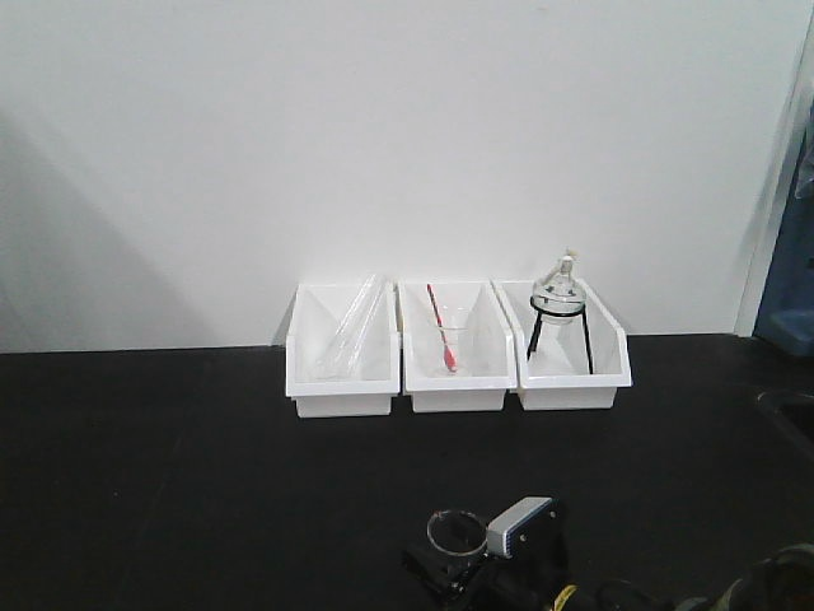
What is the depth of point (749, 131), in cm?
97.3
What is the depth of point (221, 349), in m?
1.060
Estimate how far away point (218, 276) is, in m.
1.010
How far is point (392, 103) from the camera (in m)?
0.920
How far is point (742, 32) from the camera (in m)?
0.901
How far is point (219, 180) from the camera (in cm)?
94.8
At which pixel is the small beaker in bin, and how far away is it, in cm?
(457, 341), 99.8 cm
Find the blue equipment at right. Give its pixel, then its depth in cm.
(785, 317), 105.5 cm
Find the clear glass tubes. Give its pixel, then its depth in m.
(338, 355), 1.011 m
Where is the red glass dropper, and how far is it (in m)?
(449, 358), 0.988 m
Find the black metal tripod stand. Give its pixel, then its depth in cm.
(537, 325), 105.0 cm
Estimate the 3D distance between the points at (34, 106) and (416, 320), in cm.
64.6
